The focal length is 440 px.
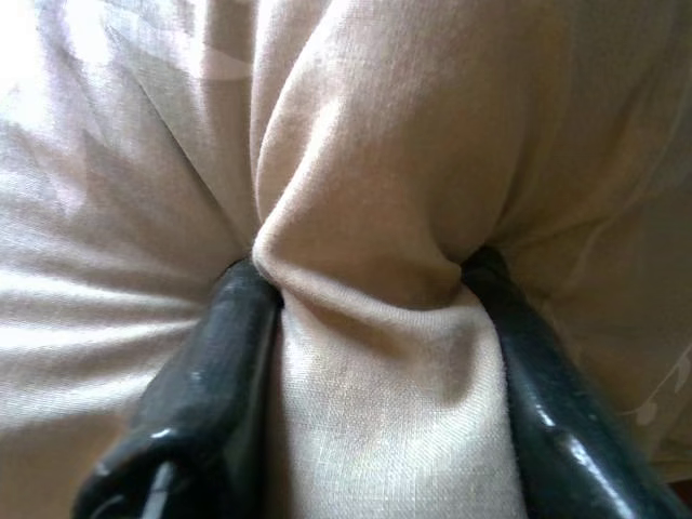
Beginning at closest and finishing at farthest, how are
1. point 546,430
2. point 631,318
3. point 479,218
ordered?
point 546,430
point 479,218
point 631,318

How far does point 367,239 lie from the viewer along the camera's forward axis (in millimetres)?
65

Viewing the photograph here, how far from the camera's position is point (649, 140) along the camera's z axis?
76mm

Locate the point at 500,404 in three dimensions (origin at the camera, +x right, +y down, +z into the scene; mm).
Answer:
(22, 21, 60)

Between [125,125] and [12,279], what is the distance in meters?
0.036

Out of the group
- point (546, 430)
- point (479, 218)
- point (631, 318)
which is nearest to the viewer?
point (546, 430)

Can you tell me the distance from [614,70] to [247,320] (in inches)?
2.77

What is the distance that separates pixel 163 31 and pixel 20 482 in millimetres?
82

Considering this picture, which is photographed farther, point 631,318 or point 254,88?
point 631,318

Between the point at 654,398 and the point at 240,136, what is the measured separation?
0.363ft

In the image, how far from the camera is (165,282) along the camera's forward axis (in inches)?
3.44

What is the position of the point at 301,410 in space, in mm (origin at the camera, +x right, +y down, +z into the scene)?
(-6, 22, 63)

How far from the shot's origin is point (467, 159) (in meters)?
0.064

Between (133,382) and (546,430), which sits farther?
(133,382)

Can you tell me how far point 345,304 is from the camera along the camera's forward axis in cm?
6.6

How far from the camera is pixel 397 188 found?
0.061 m

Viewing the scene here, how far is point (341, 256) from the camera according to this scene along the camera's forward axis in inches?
2.64

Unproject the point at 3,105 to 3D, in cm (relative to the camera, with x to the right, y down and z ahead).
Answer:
(-6.4, -2.9, 8.2)

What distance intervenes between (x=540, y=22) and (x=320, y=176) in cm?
3.6

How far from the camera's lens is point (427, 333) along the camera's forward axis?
64mm

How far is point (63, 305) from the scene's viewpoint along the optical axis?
82 mm

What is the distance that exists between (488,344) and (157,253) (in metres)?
0.064

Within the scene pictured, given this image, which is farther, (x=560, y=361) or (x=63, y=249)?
(x=63, y=249)
